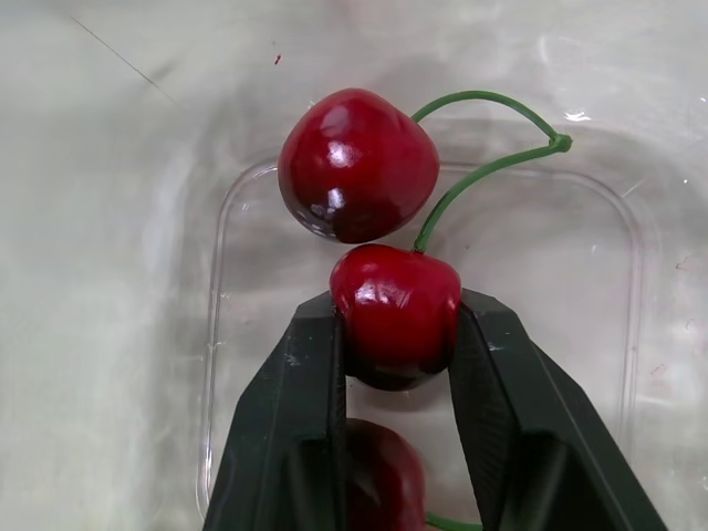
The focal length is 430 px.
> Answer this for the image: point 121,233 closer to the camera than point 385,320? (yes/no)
no
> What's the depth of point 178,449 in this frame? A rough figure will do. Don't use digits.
four inches
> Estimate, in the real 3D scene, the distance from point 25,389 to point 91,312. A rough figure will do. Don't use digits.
one inch
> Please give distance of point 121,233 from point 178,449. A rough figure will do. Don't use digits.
two inches
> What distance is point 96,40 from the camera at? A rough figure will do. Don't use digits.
four inches
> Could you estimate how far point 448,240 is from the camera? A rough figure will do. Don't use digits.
four inches
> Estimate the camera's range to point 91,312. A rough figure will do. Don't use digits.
four inches
